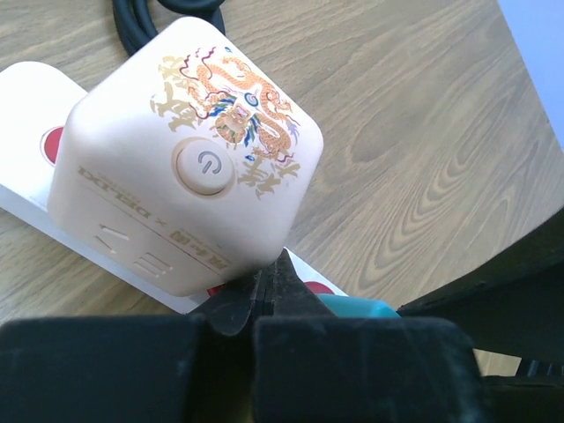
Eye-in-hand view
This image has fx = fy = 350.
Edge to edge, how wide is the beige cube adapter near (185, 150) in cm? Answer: About 5.6 centimetres
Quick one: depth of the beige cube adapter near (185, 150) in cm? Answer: About 7.6 centimetres
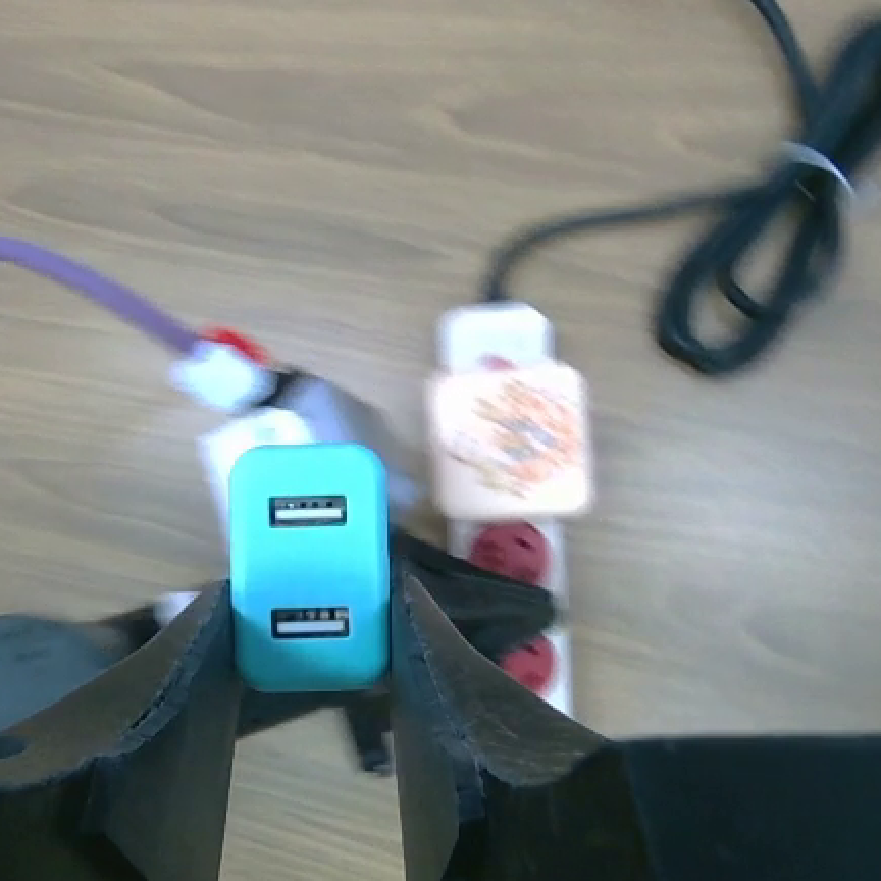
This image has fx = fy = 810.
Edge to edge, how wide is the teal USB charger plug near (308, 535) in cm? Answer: About 2.6 centimetres
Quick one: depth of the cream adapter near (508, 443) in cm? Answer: About 28.8 centimetres
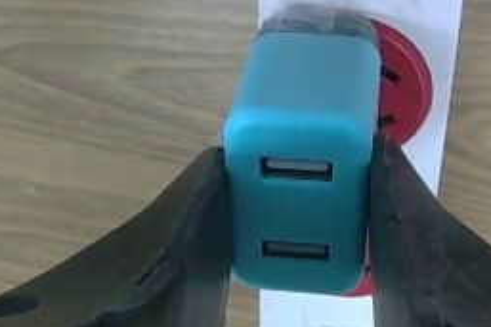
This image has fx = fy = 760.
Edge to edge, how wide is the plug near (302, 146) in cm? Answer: About 2.5 centimetres
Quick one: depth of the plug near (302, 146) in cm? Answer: About 13.0 centimetres
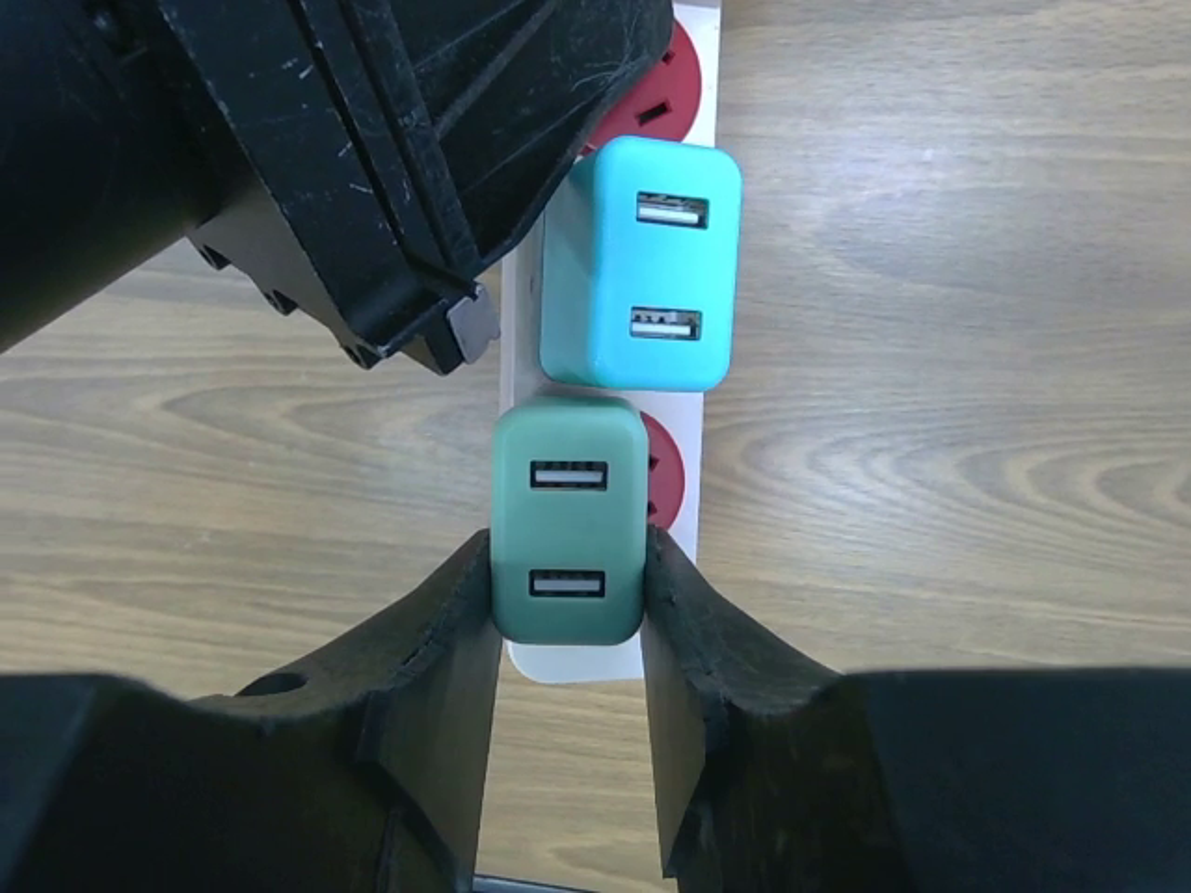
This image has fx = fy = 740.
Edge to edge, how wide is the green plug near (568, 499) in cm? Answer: About 2.7 centimetres
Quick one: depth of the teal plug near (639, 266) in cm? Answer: About 12.0 centimetres
